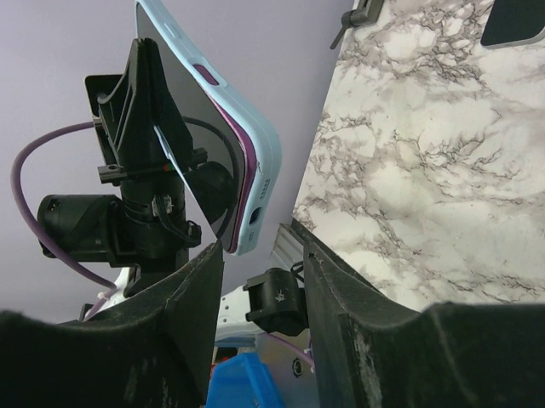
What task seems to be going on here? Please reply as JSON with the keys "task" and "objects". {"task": "handling a phone and its case with robot grippers", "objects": ["light blue phone case", "dark flat panel", "black grippers"]}
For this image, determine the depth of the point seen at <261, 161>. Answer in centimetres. 12
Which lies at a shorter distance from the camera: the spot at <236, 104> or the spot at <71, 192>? spot at <236, 104>
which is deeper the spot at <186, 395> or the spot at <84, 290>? spot at <84, 290>
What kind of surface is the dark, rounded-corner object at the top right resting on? It is resting on a white surface with a grey marble pattern.
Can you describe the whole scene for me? A camera looks past a pair of black gripper fingers toward a white marble-patterned surface with a dark, rounded-corner object near its edge. On the left, another black gripper with a purple cable is up against a dark flat panel with a light blue case around its edge. A plain grey area fills the background, and a bright blue object sits near the bottom.
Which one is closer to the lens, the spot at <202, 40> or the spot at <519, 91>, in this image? spot at <519, 91>
